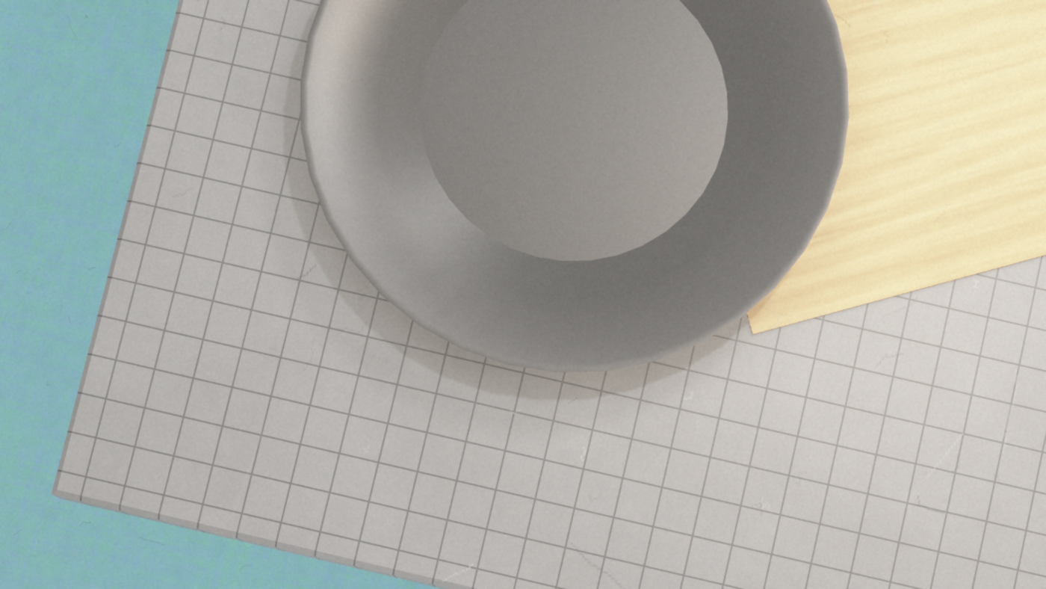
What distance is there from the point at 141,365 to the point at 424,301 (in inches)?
4.20

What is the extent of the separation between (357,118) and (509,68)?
0.059 meters

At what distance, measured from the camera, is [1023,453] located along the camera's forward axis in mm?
995

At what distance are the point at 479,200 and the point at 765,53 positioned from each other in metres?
0.116

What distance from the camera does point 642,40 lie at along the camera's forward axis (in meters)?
1.012

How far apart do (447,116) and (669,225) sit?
0.089 m

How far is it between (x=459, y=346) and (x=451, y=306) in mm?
15

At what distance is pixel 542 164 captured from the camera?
1.006m

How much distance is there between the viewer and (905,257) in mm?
1004

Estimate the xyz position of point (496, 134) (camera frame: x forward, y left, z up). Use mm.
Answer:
(1008, 10, 58)

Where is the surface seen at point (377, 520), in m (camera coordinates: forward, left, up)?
(0.993, 0.052, -0.081)

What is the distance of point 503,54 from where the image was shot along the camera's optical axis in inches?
39.84

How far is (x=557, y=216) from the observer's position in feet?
3.291

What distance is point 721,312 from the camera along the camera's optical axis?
3.224 feet

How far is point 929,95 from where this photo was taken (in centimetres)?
101.3

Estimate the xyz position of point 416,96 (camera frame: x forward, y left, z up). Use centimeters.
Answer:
(100.9, 3.9, 7.2)

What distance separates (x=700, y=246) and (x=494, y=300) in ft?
0.251

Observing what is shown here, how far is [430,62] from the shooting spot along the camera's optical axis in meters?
1.012
